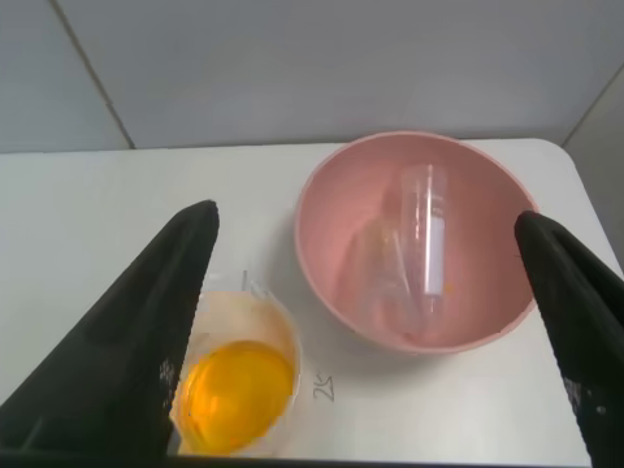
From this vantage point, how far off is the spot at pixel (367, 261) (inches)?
About 12.0 in.
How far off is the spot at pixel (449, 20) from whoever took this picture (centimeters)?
About 28.0 cm.
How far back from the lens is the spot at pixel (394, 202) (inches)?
About 12.4 in.
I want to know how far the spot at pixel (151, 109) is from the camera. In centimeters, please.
About 33.4 cm.
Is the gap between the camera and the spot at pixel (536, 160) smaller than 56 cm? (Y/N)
Y.
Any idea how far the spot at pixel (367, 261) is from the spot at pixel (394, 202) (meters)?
About 0.050 m.
